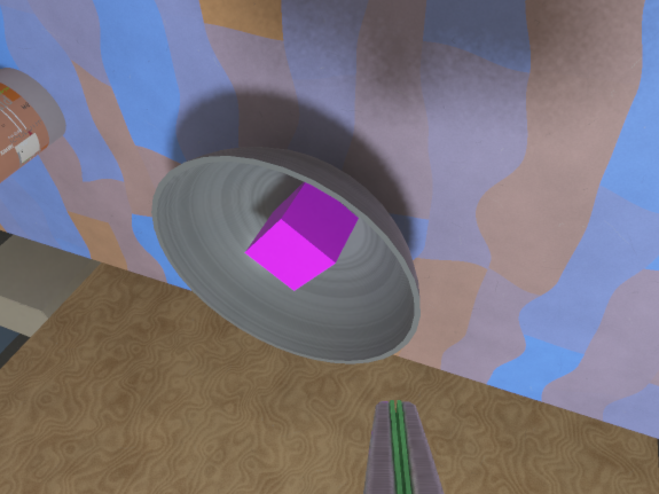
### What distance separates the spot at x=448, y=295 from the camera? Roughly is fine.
12 inches

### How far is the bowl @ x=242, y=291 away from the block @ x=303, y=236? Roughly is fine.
4 inches

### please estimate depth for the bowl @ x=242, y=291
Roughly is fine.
13 inches

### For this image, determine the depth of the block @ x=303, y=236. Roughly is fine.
10 inches

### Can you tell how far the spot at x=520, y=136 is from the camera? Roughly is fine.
8 inches

